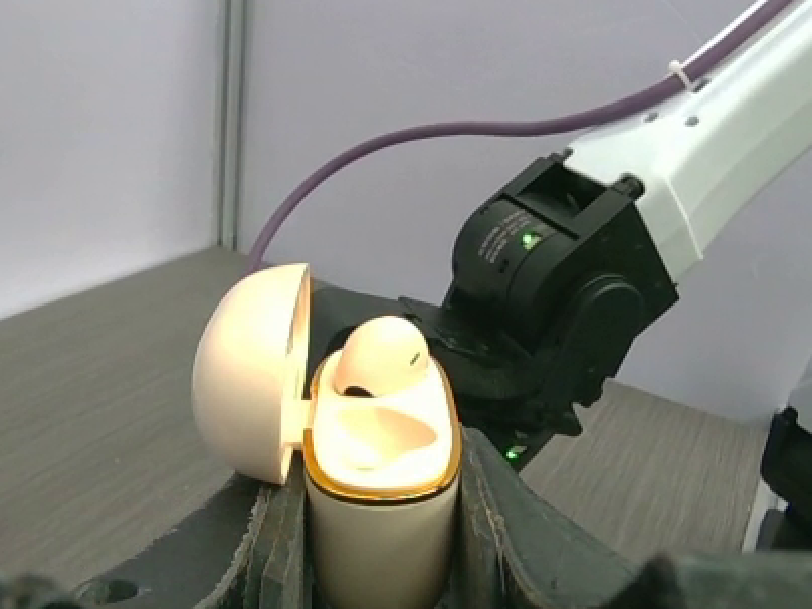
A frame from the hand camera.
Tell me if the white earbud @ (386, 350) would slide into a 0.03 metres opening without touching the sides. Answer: yes
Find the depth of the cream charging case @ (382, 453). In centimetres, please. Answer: I'd say 10.8 centimetres.
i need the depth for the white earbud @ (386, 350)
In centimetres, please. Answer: It's 12.5 centimetres away.
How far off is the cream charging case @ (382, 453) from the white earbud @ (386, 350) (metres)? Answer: About 0.023 metres.
